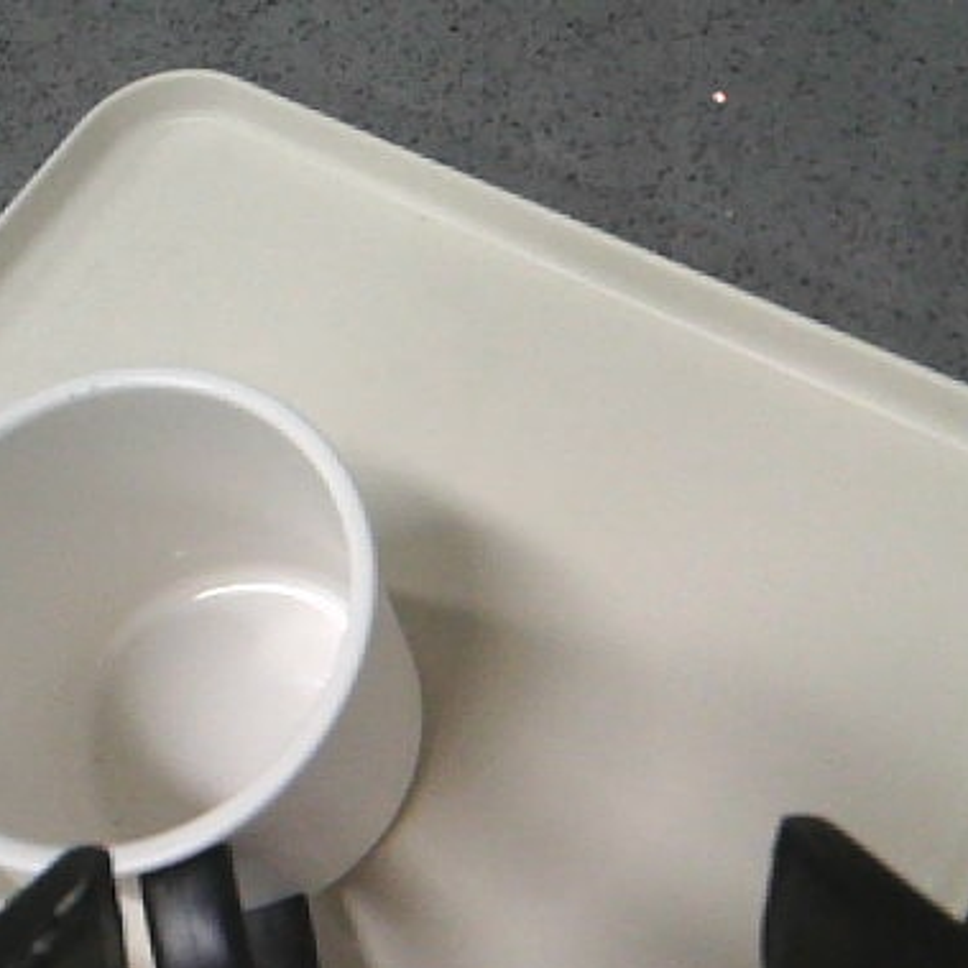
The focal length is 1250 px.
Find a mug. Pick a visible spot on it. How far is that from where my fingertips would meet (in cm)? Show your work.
Where the fingertips would meet: pixel (466, 928), depth ~ 11.7 cm
Mug: pixel (131, 644), depth ~ 31.4 cm
Forward = object depth - fingertip depth = 31.4 - 11.7 = 19.7 cm
Right of the fingertips ~ -7.8 cm
Down from the fingertips ~ -1.7 cm
Distance = sqrt(forward**2 + right**2 + down**2) = sqrt(19.7**2 + (-7.8)**2 + (-1.7)**2) = 21.3 cm
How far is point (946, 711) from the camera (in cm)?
27.7
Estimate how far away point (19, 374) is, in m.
0.352
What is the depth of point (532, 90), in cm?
36.7
